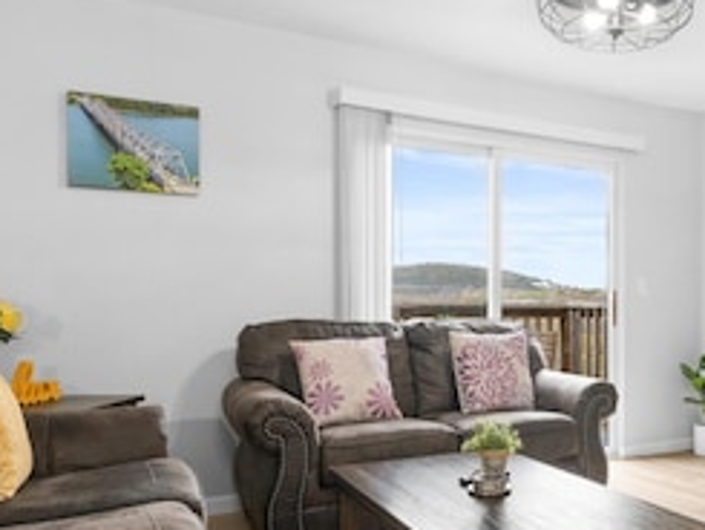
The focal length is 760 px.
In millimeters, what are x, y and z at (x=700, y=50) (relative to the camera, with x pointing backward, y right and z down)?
(-3825, 1868, -1167)

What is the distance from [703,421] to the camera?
4.77 m

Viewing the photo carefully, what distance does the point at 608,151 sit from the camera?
189 inches

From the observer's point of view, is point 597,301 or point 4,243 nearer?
point 4,243

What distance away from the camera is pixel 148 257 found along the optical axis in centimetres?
398

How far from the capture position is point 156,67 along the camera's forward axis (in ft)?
13.2

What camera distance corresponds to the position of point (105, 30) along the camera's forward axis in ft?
13.0

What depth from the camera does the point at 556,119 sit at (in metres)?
4.66

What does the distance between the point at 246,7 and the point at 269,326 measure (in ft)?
4.95

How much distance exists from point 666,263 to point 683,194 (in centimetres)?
52

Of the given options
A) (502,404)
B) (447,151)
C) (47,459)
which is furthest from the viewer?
(447,151)

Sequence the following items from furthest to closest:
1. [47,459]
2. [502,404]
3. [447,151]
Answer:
[447,151] → [502,404] → [47,459]

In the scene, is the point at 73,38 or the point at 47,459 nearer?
the point at 47,459

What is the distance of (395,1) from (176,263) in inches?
63.5

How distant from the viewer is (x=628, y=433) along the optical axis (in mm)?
4816

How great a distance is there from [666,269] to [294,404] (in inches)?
119

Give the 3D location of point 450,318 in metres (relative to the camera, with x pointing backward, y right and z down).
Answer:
(-4.48, 0.60, 0.31)

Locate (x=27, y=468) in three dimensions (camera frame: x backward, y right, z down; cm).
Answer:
(-258, -90, 61)

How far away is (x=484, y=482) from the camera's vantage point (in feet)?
7.31

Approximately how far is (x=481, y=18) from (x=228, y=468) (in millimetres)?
2521

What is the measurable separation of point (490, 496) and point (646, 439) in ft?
10.3

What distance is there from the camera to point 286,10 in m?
3.90

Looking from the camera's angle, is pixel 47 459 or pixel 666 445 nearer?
pixel 47 459
